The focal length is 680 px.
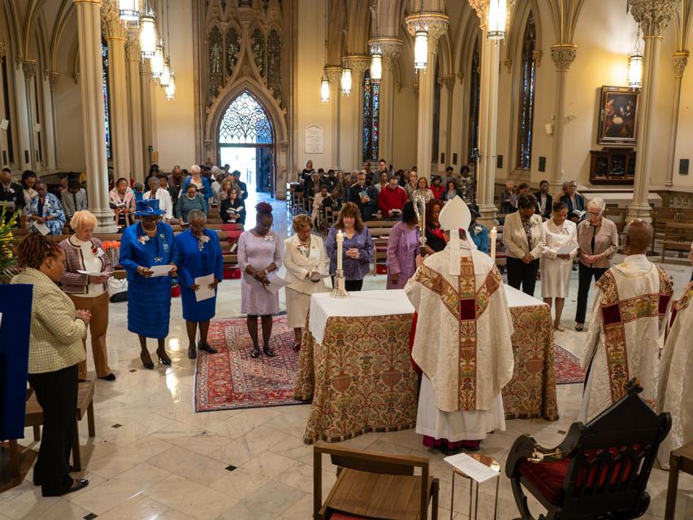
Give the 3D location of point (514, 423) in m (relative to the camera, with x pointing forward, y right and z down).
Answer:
(5.51, 1.36, 1.32)

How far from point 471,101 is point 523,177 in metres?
4.61

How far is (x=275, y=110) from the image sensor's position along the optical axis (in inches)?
991

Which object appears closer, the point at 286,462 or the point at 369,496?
the point at 369,496

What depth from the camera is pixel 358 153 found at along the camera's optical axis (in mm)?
25169

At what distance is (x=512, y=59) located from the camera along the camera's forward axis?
19168 mm

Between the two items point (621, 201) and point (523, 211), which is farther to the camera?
point (621, 201)

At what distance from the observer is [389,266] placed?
707 centimetres

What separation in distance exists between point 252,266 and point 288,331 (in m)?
1.44

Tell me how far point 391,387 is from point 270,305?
205 centimetres

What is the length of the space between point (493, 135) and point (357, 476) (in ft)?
27.8

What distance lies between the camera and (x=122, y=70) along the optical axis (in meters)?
14.3

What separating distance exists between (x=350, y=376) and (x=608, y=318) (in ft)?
6.20

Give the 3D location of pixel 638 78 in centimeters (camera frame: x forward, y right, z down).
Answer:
(1655, 711, -441)

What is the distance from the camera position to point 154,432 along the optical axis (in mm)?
5316

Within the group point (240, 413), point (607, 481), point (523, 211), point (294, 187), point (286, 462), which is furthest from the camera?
point (294, 187)

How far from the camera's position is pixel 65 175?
25488mm

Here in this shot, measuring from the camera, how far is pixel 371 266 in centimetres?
1175

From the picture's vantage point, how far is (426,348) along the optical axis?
185 inches

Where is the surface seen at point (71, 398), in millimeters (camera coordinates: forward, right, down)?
(4224, -1696, 853)

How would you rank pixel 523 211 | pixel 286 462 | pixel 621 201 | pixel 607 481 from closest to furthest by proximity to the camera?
pixel 607 481, pixel 286 462, pixel 523 211, pixel 621 201

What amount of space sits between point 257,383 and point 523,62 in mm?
15261

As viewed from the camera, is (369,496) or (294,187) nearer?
(369,496)
